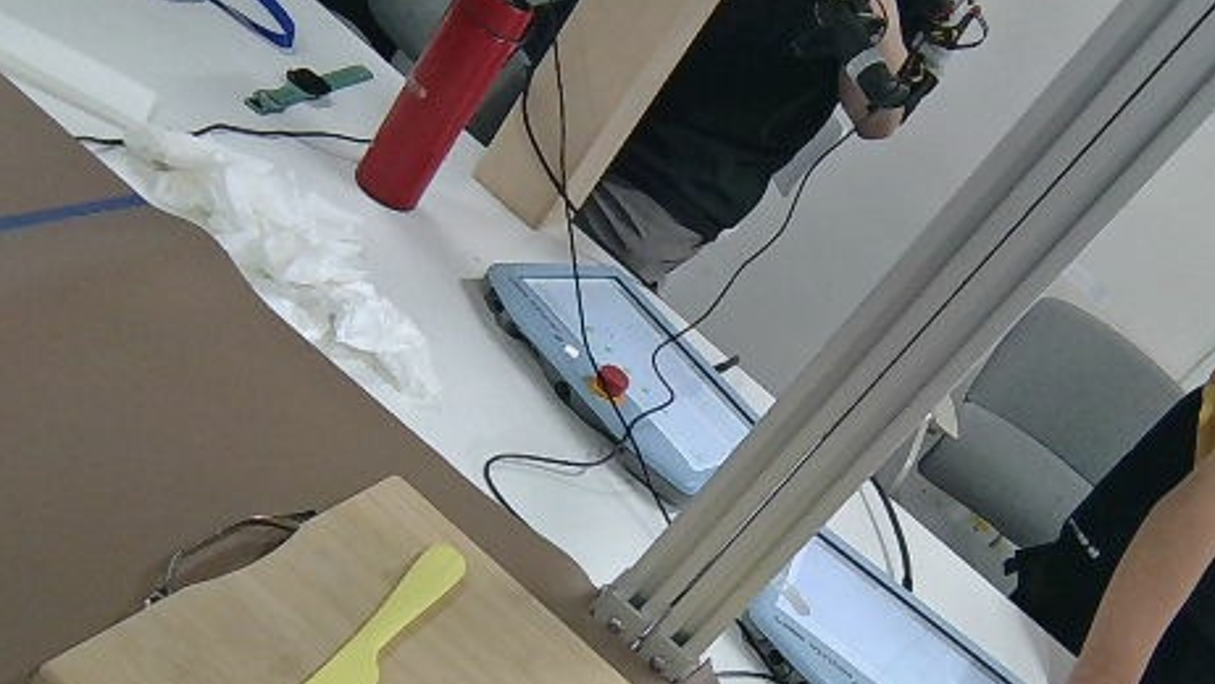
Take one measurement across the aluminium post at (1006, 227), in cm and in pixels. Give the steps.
True size ≈ 5.7 cm
Edges: (964, 188), (1056, 274)
Apparent size = √((1056 − 964)² + (274 − 188)²) = 126 px
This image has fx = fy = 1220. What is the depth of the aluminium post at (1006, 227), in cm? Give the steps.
Distance from the camera = focal length × true size / apparent size = 1220 × 5.7 / 126 = 55.2 cm
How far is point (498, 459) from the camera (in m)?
0.95
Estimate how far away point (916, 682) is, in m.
1.04
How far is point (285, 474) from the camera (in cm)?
62.8
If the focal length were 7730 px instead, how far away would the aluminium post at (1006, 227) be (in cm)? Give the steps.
Distance from the camera = focal length × true size / apparent size = 7730 × 5.7 / 126 = 349.7 cm
